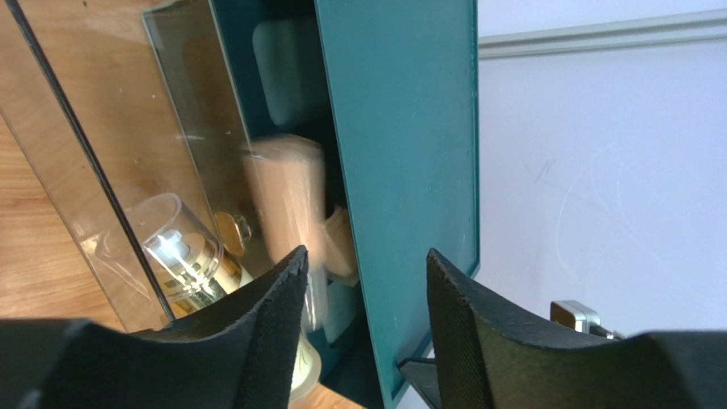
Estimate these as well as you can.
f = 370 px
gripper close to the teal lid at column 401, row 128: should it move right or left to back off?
Left.
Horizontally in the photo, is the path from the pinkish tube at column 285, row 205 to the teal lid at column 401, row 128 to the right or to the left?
Right.
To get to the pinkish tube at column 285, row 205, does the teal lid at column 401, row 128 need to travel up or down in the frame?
Down.
